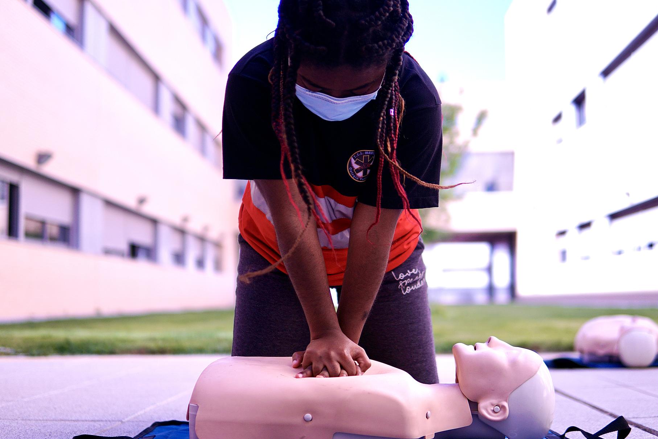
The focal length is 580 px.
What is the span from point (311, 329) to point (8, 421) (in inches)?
44.8

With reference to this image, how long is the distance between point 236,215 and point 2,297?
491 inches

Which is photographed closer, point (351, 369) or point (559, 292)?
point (351, 369)

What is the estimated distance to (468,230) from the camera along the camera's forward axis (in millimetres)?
18844

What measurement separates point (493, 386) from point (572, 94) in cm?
1168

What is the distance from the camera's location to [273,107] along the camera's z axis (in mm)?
1413

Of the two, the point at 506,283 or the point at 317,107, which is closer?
the point at 317,107

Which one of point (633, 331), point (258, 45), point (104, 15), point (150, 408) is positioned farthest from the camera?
point (104, 15)

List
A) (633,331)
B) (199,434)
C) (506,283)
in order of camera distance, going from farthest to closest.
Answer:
(506,283) > (633,331) > (199,434)

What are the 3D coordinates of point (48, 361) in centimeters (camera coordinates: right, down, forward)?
(-184, 93, 376)

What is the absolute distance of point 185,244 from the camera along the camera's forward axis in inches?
560

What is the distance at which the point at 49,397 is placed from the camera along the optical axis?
2.41m

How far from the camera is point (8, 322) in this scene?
6.47 m

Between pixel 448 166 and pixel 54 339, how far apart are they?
6.35m

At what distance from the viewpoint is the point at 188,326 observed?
7262 mm

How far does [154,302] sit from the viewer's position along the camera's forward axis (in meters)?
11.6

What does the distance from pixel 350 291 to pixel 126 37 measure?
9852 mm

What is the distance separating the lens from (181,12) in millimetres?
13379

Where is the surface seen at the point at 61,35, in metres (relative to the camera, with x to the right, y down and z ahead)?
(-3.63, -2.50, 7.80)

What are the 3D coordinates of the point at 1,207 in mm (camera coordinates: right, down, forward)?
(-3806, -137, 6669)

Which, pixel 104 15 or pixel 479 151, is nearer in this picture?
pixel 104 15

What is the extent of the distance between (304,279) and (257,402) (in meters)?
0.36

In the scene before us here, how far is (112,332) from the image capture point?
5.49m
